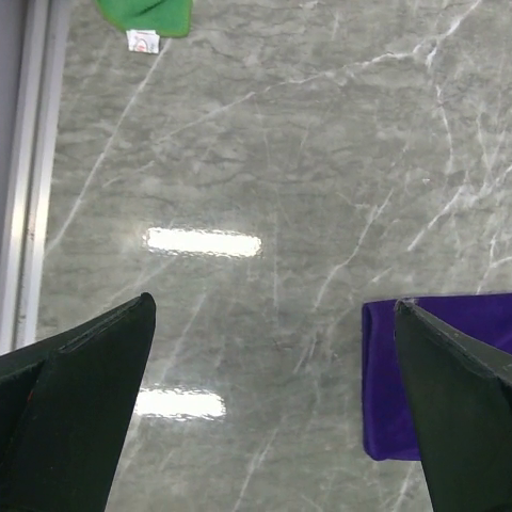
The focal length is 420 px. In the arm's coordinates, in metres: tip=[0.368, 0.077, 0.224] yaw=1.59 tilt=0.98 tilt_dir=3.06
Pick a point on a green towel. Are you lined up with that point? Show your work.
Green towel: pixel (166, 16)
Spot straight below the gripper: (248, 301)
Gap right in the picture ≈ -0.075 m
Gap up in the picture ≈ 0.240 m
Picture right, in the arm's axes = (cos(yaw), sin(yaw)) = (cos(1.59), sin(1.59)) = (-0.019, 1.000)
Picture up, in the arm's axes = (-sin(yaw), cos(yaw)) = (-1.000, -0.019)
Move = gap right × picture right + gap up × picture up = -0.075 × (-0.019, 1.000) + 0.240 × (-1.000, -0.019) = (-0.239, -0.080) m
New position = tip + move = (0.368, 0.077) + (-0.239, -0.080) = (0.129, -0.003) m
Distance to move = √((-0.239)² + (-0.080)²) = 0.252 m
Lined up (within 0.02 m)? 0.252 ≥ 0.02, so no
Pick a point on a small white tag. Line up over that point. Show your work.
Small white tag: pixel (143, 42)
Spot straight below the gripper: (248, 301)
Gap right in the picture ≈ -0.095 m
Gap up in the picture ≈ 0.218 m
Picture right, in the arm's axes = (cos(yaw), sin(yaw)) = (cos(1.59), sin(1.59)) = (-0.019, 1.000)
Picture up, in the arm's axes = (-sin(yaw), cos(yaw)) = (-1.000, -0.019)
Move = gap right × picture right + gap up × picture up = -0.095 × (-0.019, 1.000) + 0.218 × (-1.000, -0.019) = (-0.216, -0.099) m
New position = tip + move = (0.368, 0.077) + (-0.216, -0.099) = (0.152, -0.022) m
Distance to move = √((-0.216)² + (-0.099)²) = 0.238 m
Lined up before the move (within 0.02 m)? 0.238 ≥ 0.02, so no
